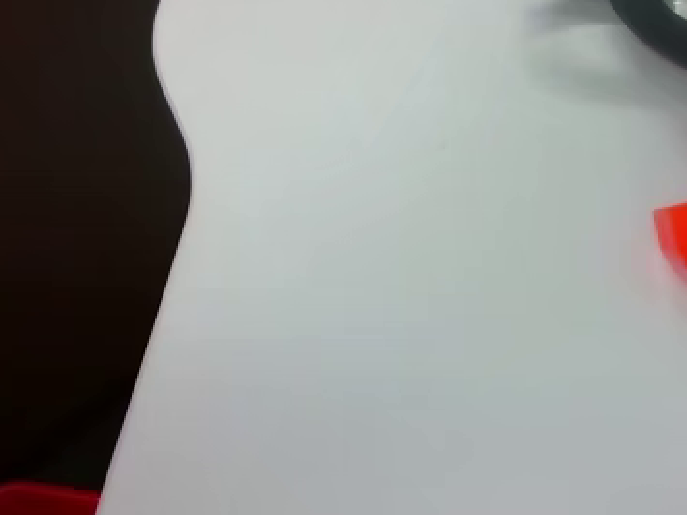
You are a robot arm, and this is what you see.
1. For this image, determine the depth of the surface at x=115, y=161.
829 mm
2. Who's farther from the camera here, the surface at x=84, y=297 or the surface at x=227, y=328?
the surface at x=84, y=297
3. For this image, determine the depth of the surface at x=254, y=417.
253 mm
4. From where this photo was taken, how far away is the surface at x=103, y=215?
851 mm
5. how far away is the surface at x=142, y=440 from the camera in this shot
254 mm
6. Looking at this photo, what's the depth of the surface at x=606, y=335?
251 mm
